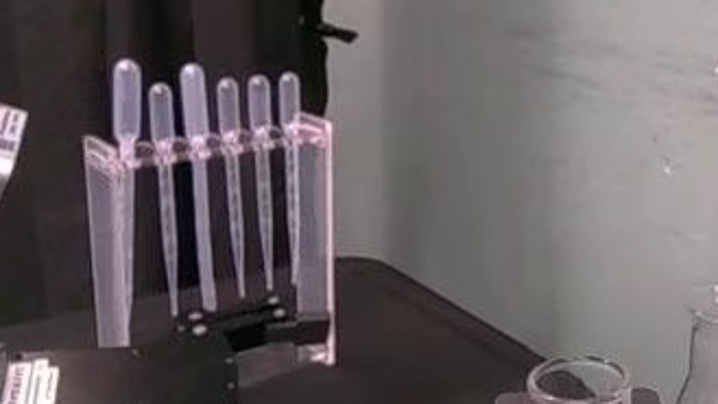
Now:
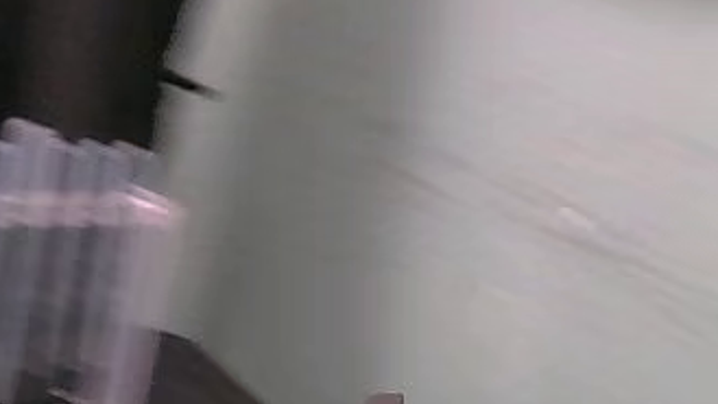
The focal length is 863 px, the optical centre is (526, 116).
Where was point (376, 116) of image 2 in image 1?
[512, 23]
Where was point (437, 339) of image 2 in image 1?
[613, 225]
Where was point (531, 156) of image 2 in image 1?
[672, 24]
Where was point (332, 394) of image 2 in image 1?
[524, 296]
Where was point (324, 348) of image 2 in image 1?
[507, 255]
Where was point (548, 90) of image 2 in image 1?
out of view
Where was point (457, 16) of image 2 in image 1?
out of view
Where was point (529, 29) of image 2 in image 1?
out of view
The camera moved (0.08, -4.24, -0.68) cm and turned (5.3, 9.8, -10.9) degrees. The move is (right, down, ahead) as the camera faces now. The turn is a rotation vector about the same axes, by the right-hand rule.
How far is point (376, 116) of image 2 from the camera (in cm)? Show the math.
Match in image 1: (512, 23)
Lens distortion: small
Corrected for the turn = (512, 23) rotated by (-5.3, -9.8, 10.9) degrees = (374, 87)
Disparity in y = 87 - 116 = -29 px
Pixels from centre = 87 - 116 = -29 px
Depth = (focal length * move down - pixels from centre * move ahead) / disparity = (863 * (-4.24) - (-29) * (-0.68)) / (-29) = (-3659.12 - 19.72) / (-29) = -3678.84 / (-29) = 126.9 cm
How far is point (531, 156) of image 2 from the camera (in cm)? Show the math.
Match in image 1: (672, 24)
Lens distortion: small
Corrected for the turn = (672, 24) rotated by (-5.3, -9.8, 10.9) degrees = (530, 119)
Disparity in y = 119 - 156 = -37 px
Pixels from centre = 119 - 116 = 3 px
Depth = (focal length * move down - pixels from centre * move ahead) / disparity = (863 * (-4.24) - 3 * (-0.68)) / (-37) = (-3659.12 - (-2.04)) / (-37) = -3657.08 / (-37) = 98.8 cm
